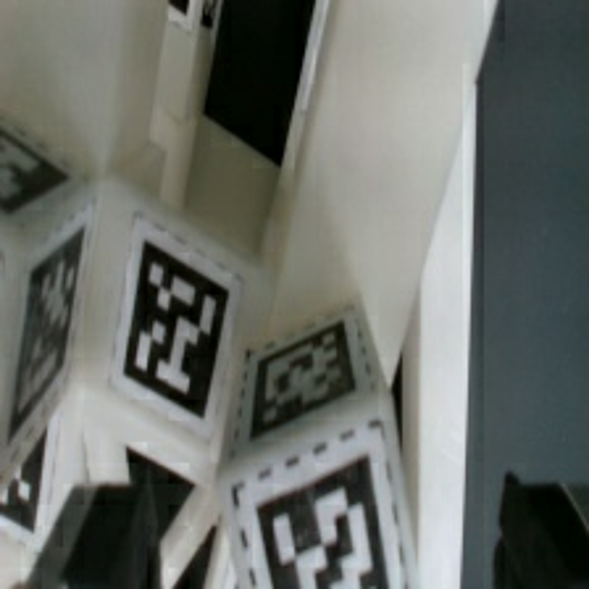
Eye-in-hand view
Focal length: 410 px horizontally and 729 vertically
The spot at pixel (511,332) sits 0.206 m from the camera.
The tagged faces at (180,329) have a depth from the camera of 0.098 m.
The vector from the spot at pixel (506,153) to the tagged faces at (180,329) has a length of 0.159 m.
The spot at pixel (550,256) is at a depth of 0.200 m.
